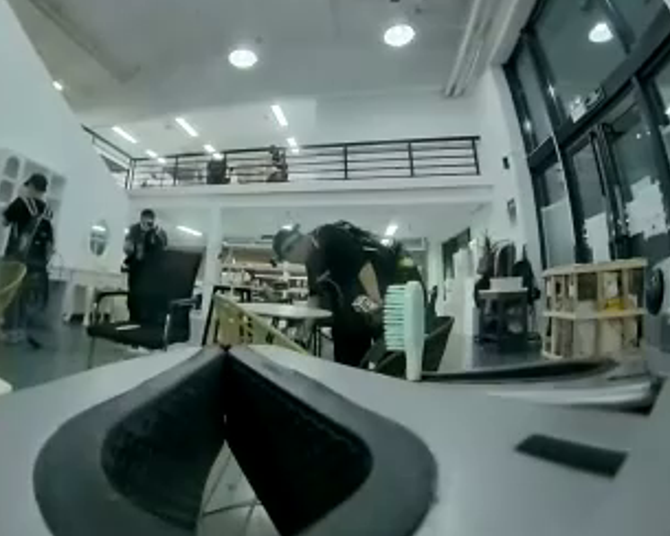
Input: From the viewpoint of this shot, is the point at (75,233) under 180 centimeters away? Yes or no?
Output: No.
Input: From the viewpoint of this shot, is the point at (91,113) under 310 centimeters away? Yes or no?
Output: No.
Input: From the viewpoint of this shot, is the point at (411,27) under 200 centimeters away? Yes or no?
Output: No.
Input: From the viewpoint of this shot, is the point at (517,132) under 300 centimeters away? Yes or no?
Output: No.
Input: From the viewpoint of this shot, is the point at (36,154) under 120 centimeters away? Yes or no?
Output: No.
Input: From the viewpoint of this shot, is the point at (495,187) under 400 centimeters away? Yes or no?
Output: No.
